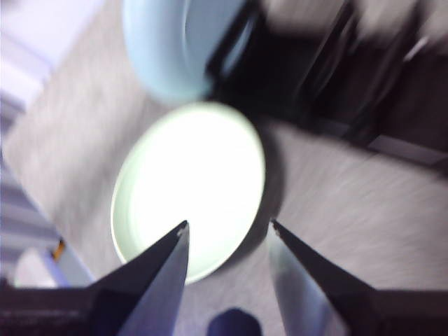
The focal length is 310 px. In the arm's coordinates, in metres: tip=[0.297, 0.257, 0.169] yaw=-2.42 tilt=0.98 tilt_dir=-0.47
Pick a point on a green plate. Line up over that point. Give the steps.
Green plate: at (192, 185)
Where the gripper would land: (318, 284)
Offset right in the image ≈ -0.129 m
Offset up in the image ≈ 0.114 m
Image right, in the arm's axes = (cos(yaw), sin(yaw)) = (cos(-2.42), sin(-2.42)) = (-0.751, -0.661)
Image up, in the arm's axes = (-sin(yaw), cos(yaw)) = (0.661, -0.751)
Move = offset right × image right + offset up × image up = -0.129 × (-0.751, -0.661) + 0.114 × (0.661, -0.751) = (0.172, 0.000) m
Target = tip + move = (0.297, 0.257) + (0.172, 0.000) = (0.469, 0.257) m
Length of the move = √(0.172² + 0.000²) = 0.172 m
Lined up already (within 0.02 m)? 0.172 ≥ 0.02, so no
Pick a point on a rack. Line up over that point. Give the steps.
Rack: at (336, 77)
Where the gripper would land: (318, 284)
Offset right in the image ≈ 0.045 m
Offset up in the image ≈ 0.179 m
Image right, in the arm's axes = (cos(yaw), sin(yaw)) = (cos(-2.42), sin(-2.42)) = (-0.751, -0.661)
Image up, in the arm's axes = (-sin(yaw), cos(yaw)) = (0.661, -0.751)
Move = offset right × image right + offset up × image up = 0.045 × (-0.751, -0.661) + 0.179 × (0.661, -0.751) = (0.085, -0.164) m
Target = tip + move = (0.297, 0.257) + (0.085, -0.164) = (0.382, 0.093) m
Length of the move = √(0.085² + (-0.164)²) = 0.185 m
Lined up already (within 0.02 m)? 0.185 ≥ 0.02, so no
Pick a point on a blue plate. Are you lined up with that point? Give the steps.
Blue plate: at (175, 49)
Where the gripper would land: (318, 284)
Offset right in the image ≈ -0.073 m
Offset up in the image ≈ 0.182 m
Image right, in the arm's axes = (cos(yaw), sin(yaw)) = (cos(-2.42), sin(-2.42)) = (-0.751, -0.661)
Image up, in the arm's axes = (-sin(yaw), cos(yaw)) = (0.661, -0.751)
Move = offset right × image right + offset up × image up = -0.073 × (-0.751, -0.661) + 0.182 × (0.661, -0.751) = (0.175, -0.088) m
Target = tip + move = (0.297, 0.257) + (0.175, -0.088) = (0.472, 0.169) m
Length of the move = √(0.175² + (-0.088)²) = 0.196 m
Lined up (within 0.02 m)? 0.196 ≥ 0.02, so no
